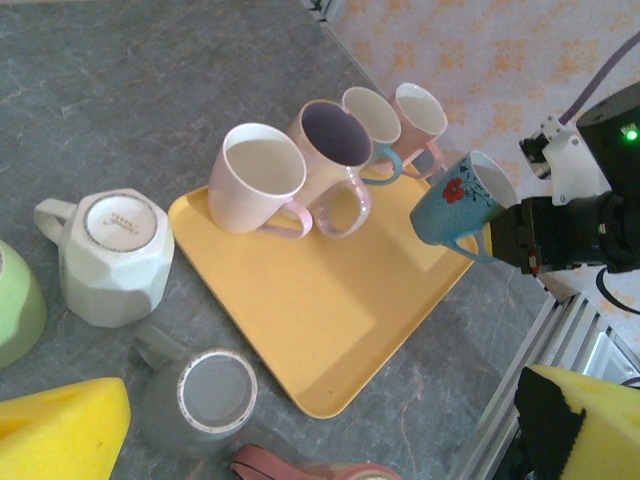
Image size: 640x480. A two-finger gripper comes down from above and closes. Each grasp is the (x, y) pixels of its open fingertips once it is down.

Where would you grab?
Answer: [[46, 246], [182, 256]]

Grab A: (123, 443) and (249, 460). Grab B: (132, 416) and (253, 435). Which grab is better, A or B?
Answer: B

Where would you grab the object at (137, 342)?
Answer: [[139, 431], [242, 348]]

